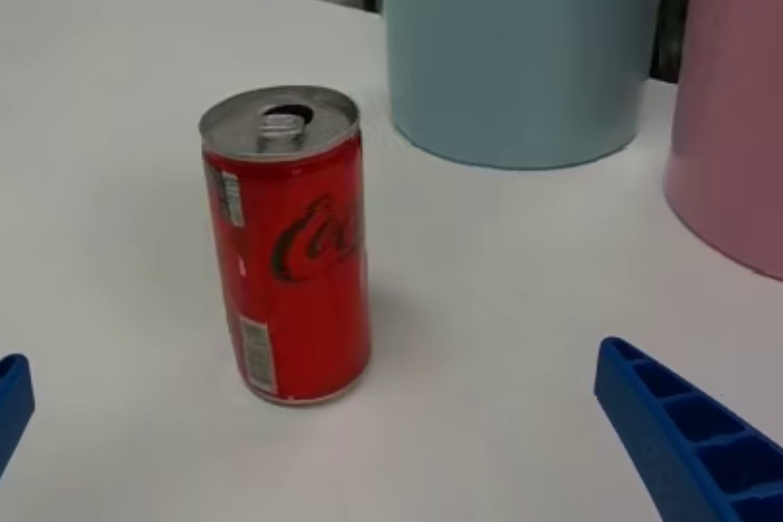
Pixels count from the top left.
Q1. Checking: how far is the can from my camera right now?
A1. About 0.237 metres

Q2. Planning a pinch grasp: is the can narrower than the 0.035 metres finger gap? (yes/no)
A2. No

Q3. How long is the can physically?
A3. About 0.112 metres

